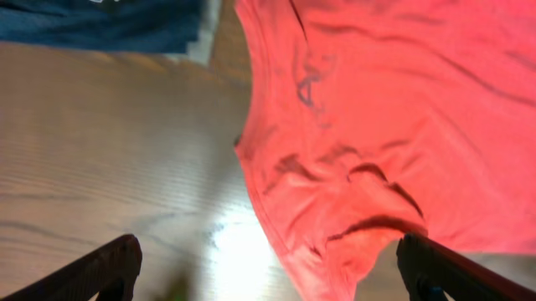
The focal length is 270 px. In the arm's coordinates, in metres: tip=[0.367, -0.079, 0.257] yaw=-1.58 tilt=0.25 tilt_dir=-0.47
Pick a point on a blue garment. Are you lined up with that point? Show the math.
Blue garment: at (146, 25)
Spot straight below the gripper: (245, 128)
Gap right in the picture ≈ -0.107 m
Gap up in the picture ≈ 0.118 m
Picture right, in the arm's axes = (cos(yaw), sin(yaw)) = (cos(-1.58), sin(-1.58)) = (-0.009, -1.000)
Picture up, in the arm's axes = (-sin(yaw), cos(yaw)) = (1.000, -0.009)
Move = gap right × picture right + gap up × picture up = -0.107 × (-0.009, -1.000) + 0.118 × (1.000, -0.009) = (0.119, 0.106) m
New position = tip + move = (0.367, -0.079) + (0.119, 0.106) = (0.486, 0.027) m
Length of the move = √(0.119² + 0.106²) = 0.159 m
Lined up (within 0.02 m)? 0.159 ≥ 0.02, so no
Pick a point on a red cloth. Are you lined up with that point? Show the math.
Red cloth: at (386, 149)
Spot straight below the gripper: (245, 128)
Gap right in the picture ≈ 0.195 m
Gap up in the picture ≈ -0.028 m
Picture right, in the arm's axes = (cos(yaw), sin(yaw)) = (cos(-1.58), sin(-1.58)) = (-0.009, -1.000)
Picture up, in the arm's axes = (-sin(yaw), cos(yaw)) = (1.000, -0.009)
Move = gap right × picture right + gap up × picture up = 0.195 × (-0.009, -1.000) + (-0.028) × (1.000, -0.009) = (-0.030, -0.195) m
New position = tip + move = (0.367, -0.079) + (-0.030, -0.195) = (0.337, -0.274) m
Length of the move = √((-0.030)² + (-0.195)²) = 0.197 m
Lined up (within 0.02 m)? 0.197 ≥ 0.02, so no
